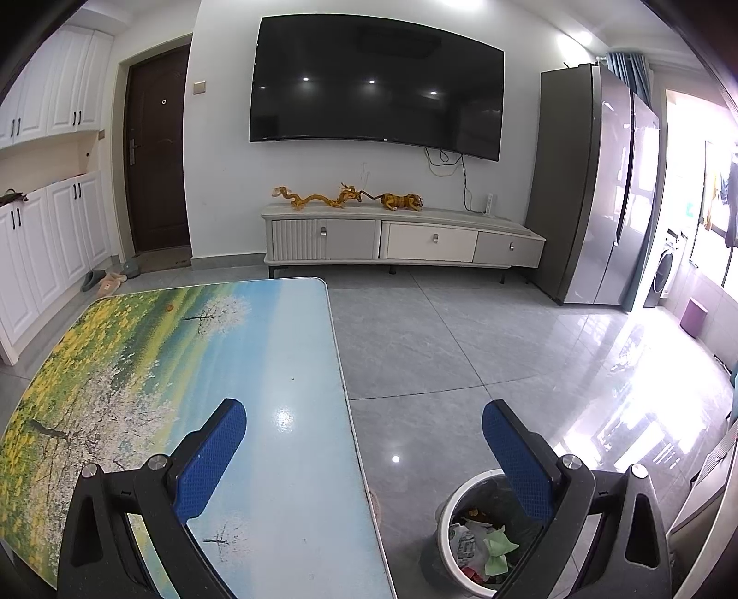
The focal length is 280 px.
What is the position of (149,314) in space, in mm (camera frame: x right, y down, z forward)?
(-402, -12, 421)

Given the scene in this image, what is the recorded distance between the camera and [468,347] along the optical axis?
1.184m

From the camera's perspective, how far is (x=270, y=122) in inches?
49.43

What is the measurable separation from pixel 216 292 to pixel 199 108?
5.242ft

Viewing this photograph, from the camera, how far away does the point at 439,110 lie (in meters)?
1.340

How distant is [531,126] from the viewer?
1.456 m

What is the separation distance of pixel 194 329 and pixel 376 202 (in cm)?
148.3

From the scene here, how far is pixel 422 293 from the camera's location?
62.96 inches

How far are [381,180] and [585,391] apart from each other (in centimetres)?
161.3

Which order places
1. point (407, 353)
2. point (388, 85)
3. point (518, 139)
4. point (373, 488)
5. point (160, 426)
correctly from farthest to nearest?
point (518, 139) → point (388, 85) → point (407, 353) → point (373, 488) → point (160, 426)

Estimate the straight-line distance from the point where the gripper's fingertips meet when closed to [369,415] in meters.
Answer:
0.773

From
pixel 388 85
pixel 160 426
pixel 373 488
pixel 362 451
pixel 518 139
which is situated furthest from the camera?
pixel 518 139

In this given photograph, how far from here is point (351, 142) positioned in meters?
1.450

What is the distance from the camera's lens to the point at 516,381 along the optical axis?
1.010m

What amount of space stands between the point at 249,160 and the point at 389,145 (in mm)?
860

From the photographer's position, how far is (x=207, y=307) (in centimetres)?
45.2

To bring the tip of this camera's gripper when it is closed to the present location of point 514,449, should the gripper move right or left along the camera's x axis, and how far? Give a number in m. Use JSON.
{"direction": "right", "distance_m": 0.049}

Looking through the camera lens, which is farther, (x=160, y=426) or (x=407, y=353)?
(x=407, y=353)

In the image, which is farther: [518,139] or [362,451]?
[518,139]

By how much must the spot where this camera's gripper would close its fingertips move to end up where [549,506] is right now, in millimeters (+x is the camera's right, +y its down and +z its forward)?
(51, 16, -75)

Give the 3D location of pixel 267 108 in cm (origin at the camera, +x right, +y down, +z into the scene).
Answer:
(-54.6, -120.5, 119.9)

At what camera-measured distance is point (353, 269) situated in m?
1.804

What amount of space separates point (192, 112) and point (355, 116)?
1.044 m

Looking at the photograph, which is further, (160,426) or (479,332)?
(479,332)

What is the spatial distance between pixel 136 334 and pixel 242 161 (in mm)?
1474

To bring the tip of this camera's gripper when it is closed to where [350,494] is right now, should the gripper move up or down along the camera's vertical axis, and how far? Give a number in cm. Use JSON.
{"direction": "down", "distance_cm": 11.4}

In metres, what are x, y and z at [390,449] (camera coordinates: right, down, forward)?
(0.076, 0.367, 0.752)
